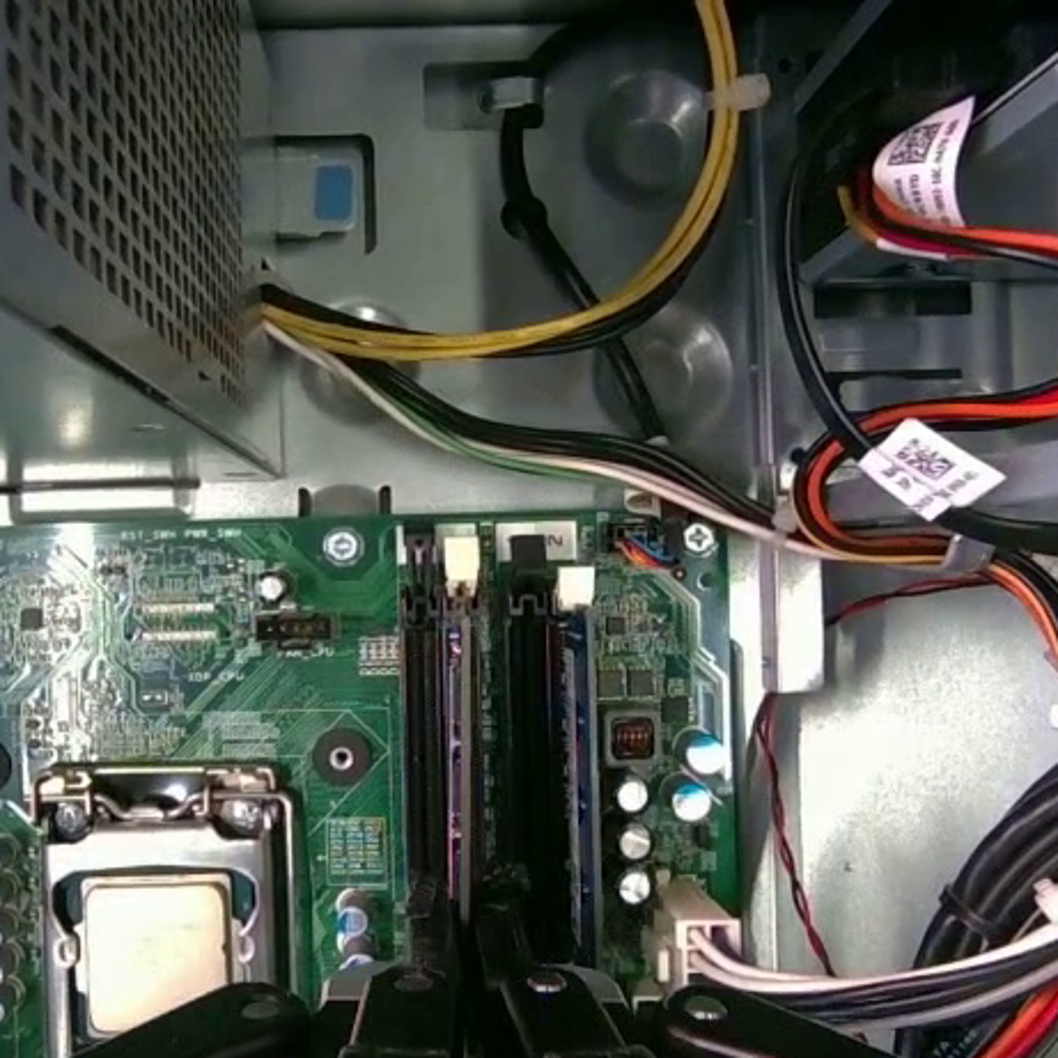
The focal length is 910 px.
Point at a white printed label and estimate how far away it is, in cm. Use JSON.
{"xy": [916, 464], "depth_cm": 11.5}
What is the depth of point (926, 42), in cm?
12.6
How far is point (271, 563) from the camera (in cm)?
18.8
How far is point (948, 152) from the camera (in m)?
0.125
